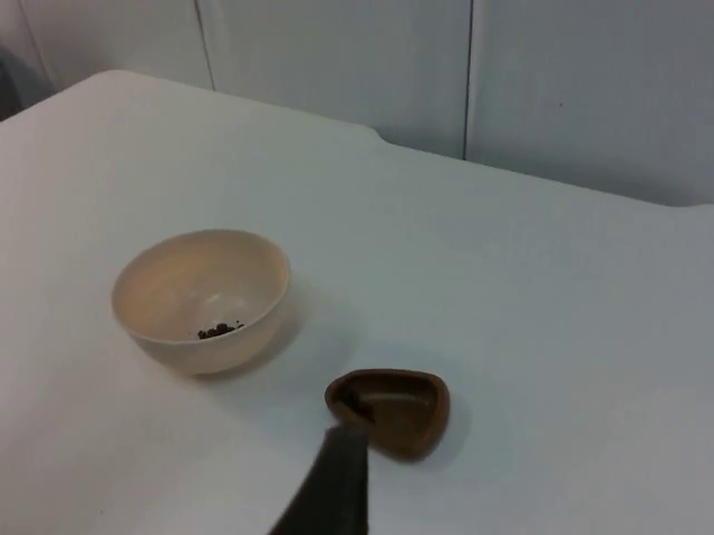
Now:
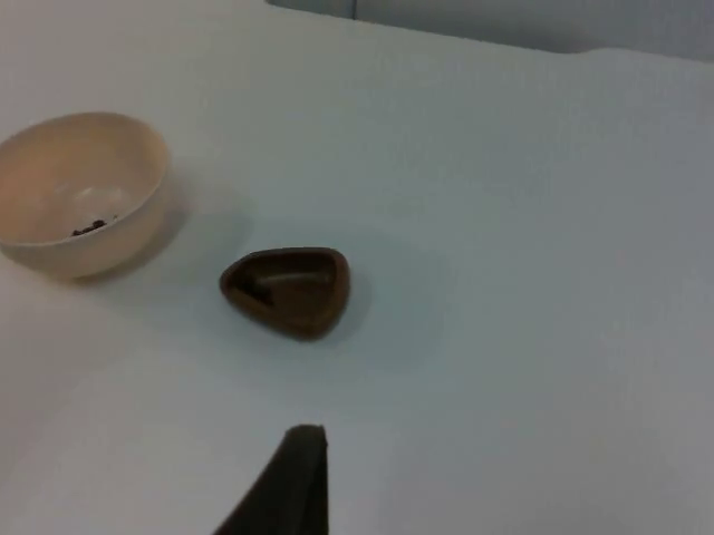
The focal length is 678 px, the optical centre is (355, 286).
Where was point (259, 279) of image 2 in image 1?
[362, 395]
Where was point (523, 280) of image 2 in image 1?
[626, 426]
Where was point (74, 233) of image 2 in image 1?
[199, 334]
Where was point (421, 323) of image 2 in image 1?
[518, 458]
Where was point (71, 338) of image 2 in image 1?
[186, 432]
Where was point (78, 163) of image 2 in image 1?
[211, 271]
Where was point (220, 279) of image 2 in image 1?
[326, 390]
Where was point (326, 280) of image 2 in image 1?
[426, 404]
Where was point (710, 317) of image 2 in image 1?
out of view
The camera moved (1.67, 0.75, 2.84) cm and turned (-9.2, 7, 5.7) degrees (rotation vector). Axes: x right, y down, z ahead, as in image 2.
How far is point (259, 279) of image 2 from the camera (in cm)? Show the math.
Same point in image 1: (362, 395)
Lens distortion: small
With the camera's turn undone = (362, 395) rotated by (9.2, -7, -5.7) degrees = (285, 288)
Shift in x = 285 - 259 = 26 px
Pixels from centre = 285 - 355 = -70 px
Depth = (focal length × move right - pixels from centre × move ahead) / shift = (678 × 1.67 - (-70) × 2.84) / 26 = (1132.26 - (-198.8)) / 26 = 1331.06 / 26 = 51.2 cm
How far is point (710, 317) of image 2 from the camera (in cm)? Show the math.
Same point in image 1: out of view, so can't triangulate
Depth ≈ 47.5 cm
